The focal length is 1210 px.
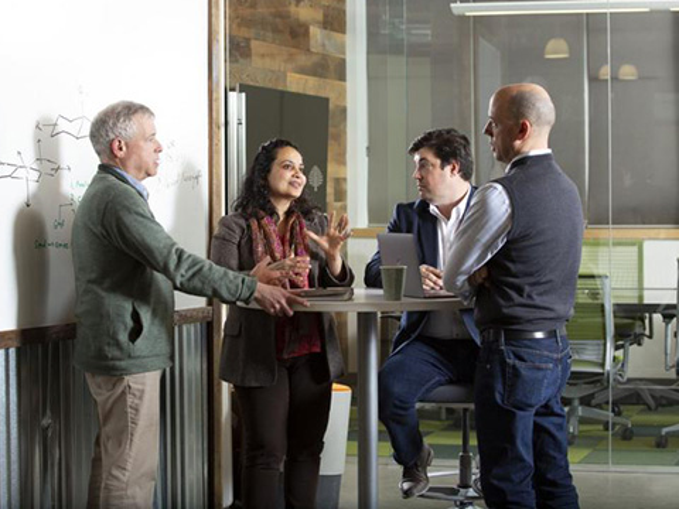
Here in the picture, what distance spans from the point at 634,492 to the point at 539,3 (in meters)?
2.46

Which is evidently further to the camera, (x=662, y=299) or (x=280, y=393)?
(x=662, y=299)

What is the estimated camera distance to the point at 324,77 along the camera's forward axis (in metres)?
6.34

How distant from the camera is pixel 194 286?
370 cm

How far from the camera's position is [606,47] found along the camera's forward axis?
6.08 metres

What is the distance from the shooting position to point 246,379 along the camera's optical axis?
4.06 meters

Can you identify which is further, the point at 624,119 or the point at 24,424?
the point at 624,119

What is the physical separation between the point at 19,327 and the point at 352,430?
119 inches

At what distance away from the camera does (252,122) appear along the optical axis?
5.74 metres

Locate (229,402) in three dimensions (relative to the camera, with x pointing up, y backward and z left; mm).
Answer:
(-607, -4944, 450)

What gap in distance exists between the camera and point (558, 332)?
3717mm

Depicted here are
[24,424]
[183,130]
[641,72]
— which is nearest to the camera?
[24,424]

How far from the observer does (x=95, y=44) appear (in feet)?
13.3

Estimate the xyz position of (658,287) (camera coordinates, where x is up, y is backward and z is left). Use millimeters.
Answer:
(-163, -5985, -1564)

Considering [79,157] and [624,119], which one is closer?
[79,157]

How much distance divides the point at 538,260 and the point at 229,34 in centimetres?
292

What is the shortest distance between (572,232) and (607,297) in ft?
8.06

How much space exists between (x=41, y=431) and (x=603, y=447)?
3.19 m

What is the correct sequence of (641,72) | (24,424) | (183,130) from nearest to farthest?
(24,424) < (183,130) < (641,72)

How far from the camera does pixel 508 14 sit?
6224 millimetres

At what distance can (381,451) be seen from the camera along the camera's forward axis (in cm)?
627

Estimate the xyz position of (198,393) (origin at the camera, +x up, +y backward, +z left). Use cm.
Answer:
(-55, -471, 55)

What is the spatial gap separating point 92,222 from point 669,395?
11.1ft
